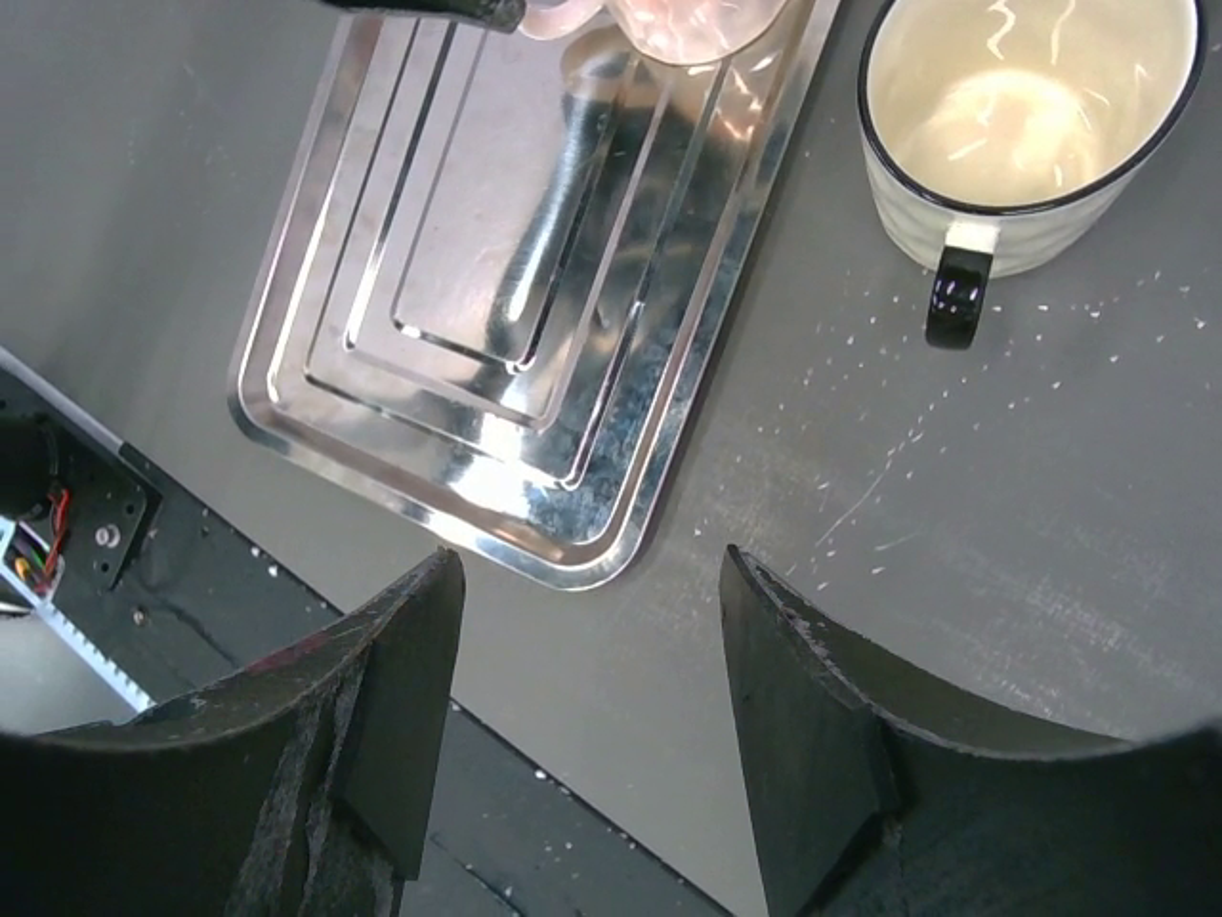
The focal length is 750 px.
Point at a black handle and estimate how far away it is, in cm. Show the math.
Pixel: (957, 300)
Edges: (946, 349), (967, 252)
Size in the image = √((967 − 946)² + (349 − 252)²) = 99 px
Actual size ≈ 3.1 cm
Depth = focal length × actual size / size in the image = 750 × 3.1 / 99 = 23.5 cm
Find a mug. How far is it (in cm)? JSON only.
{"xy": [1012, 113], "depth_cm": 28.7}
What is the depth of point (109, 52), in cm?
48.2
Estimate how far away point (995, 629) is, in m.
0.28
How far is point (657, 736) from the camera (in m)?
0.33
